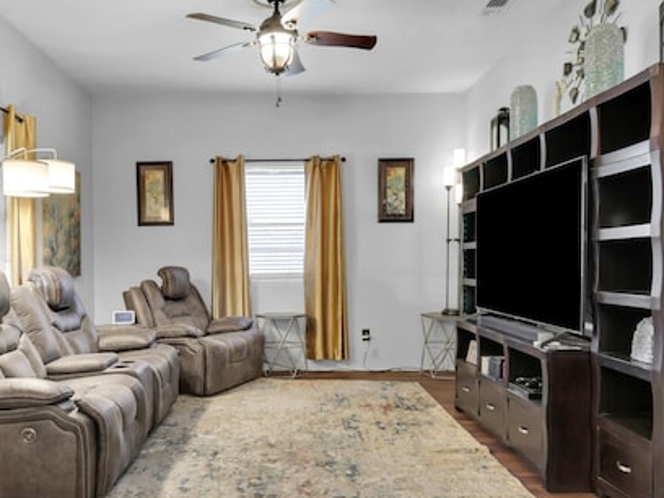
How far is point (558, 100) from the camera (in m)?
3.873
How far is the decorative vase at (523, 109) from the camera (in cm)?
395.9
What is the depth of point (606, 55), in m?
2.990
